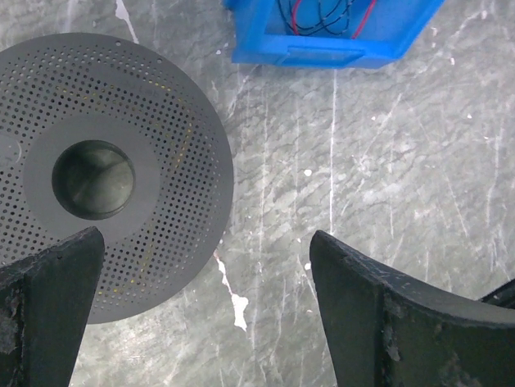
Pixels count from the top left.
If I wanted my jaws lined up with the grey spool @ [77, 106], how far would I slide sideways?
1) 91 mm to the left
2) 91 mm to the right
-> 1
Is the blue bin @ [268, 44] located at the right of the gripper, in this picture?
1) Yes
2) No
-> 1
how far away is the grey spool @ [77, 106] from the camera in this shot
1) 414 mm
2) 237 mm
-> 2
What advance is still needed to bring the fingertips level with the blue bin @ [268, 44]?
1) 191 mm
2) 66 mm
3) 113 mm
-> 1
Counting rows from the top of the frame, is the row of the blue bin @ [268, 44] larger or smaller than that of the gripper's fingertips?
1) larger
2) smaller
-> 2
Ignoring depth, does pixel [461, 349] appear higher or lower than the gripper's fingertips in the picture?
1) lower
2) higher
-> 1
